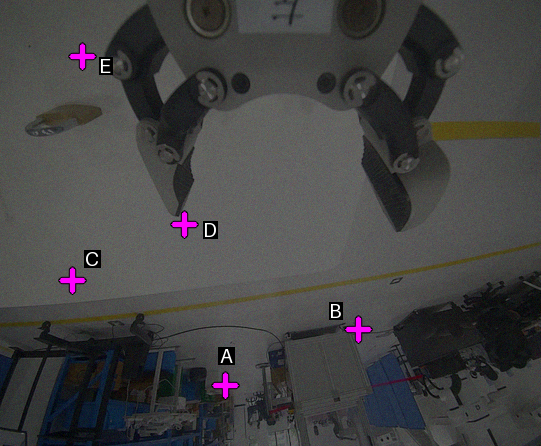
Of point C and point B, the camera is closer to point C.
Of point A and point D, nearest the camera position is point D.
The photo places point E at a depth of 16 cm.
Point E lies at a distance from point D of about 22 cm.
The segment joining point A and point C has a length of 619 cm.
